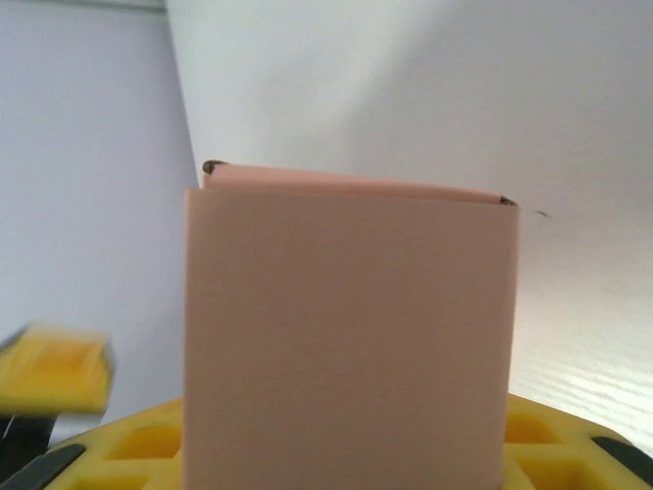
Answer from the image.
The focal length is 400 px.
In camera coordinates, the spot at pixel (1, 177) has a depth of 21.1 inches.
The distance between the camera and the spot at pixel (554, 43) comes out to 5.5 inches.
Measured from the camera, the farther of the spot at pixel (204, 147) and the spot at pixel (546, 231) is the spot at pixel (204, 147).
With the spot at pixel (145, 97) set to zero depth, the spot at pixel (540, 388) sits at -18.4 inches.
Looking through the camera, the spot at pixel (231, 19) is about 15.8 inches away.
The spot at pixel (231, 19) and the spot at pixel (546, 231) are 15.0 inches apart.
